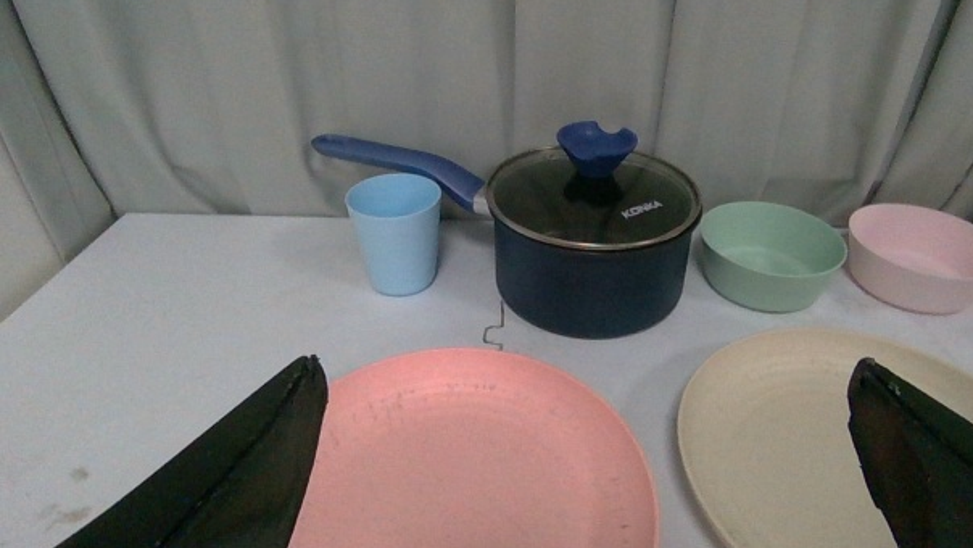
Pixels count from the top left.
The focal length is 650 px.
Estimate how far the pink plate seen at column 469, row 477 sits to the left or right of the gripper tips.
I'd say 36 millimeters to the left.
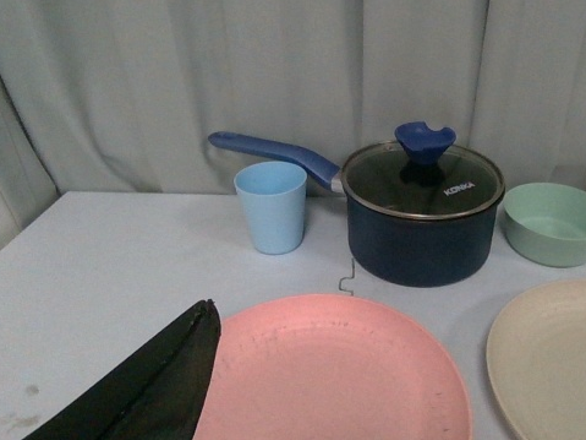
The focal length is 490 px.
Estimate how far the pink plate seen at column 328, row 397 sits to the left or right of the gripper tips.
I'd say 35 millimeters to the left.
